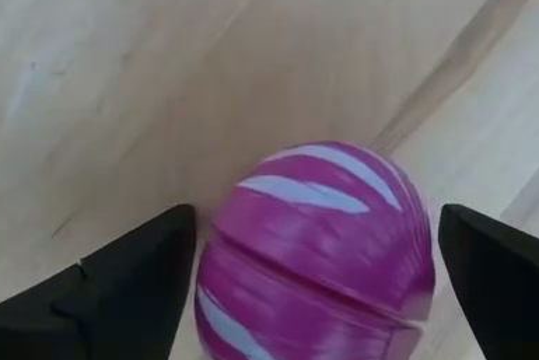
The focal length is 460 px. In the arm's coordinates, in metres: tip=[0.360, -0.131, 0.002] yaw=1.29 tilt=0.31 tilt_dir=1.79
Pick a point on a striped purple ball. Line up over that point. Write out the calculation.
Striped purple ball: pixel (318, 265)
Going straight down, the gripper lands at: (321, 228)
Gap right in the picture ≈ -0.012 m
Gap up in the picture ≈ 0.006 m (measured parallel to the ground, though from here the point appears below the landing spot)
Picture right, in the arm's axes = (cos(yaw), sin(yaw)) = (cos(1.29), sin(1.29)) = (0.277, 0.961)
Picture up, in the arm's axes = (-sin(yaw), cos(yaw)) = (-0.961, 0.277)
Move = gap right · picture right + gap up · picture up = -0.012 · (0.277, 0.961) + 0.006 · (-0.961, 0.277) = (-0.009, -0.010) m
New position = tip + move = (0.360, -0.131) + (-0.009, -0.010) = (0.351, -0.141) m
Length of the move = √((-0.009)² + (-0.010)²) = 0.013 m
Lined up already (within 0.02 m)? 0.013 < 0.02, so yes
